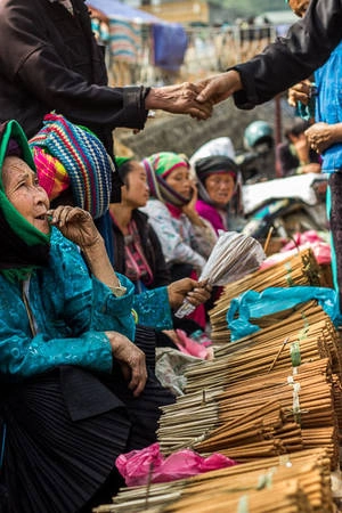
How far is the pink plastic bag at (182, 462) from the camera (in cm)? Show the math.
Edges: (119, 473), (231, 459)
Physical span: about 32.4 cm
Span in pixels = sqrt((231 - 119)^2 + (473 - 459)^2) = 113 px
Focal length: about 870 px
Depth = focal length * physical span / span in pixels = 870 * 32.4 / 113 = 249.5 cm
